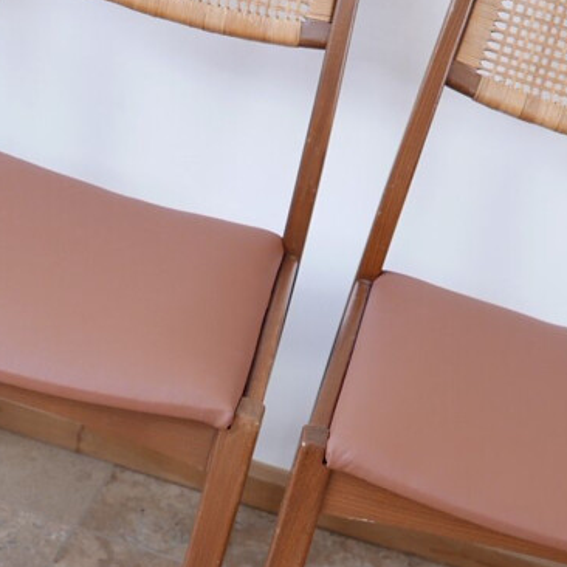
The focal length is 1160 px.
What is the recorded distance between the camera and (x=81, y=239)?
1178mm

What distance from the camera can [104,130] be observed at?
155 centimetres

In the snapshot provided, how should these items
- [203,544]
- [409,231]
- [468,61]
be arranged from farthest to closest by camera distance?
[409,231], [468,61], [203,544]

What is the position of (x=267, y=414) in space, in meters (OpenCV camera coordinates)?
(-0.02, 0.19, 1.66)

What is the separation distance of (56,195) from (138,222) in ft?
0.31

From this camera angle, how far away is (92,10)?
1.49 m

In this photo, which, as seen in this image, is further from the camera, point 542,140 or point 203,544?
point 542,140

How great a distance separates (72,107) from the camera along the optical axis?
5.07 feet

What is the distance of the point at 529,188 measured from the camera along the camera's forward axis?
1.47 meters

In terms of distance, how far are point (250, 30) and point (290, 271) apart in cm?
27

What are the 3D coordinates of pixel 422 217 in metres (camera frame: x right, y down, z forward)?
(0.18, -0.09, 1.51)

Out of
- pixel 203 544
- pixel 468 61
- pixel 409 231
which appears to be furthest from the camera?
pixel 409 231

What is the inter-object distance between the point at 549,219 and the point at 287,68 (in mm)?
384

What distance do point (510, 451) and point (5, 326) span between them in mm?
460

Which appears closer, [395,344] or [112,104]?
[395,344]

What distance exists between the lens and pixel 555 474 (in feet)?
3.33

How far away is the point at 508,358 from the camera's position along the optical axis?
1.18 metres

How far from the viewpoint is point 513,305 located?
60.6 inches

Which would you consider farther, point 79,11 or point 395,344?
point 79,11

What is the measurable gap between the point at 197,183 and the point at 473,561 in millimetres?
676

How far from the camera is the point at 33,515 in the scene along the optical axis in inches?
62.1

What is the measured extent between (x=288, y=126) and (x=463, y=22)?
30 cm

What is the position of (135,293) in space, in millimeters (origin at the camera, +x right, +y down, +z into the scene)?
(-140, 10, 1104)
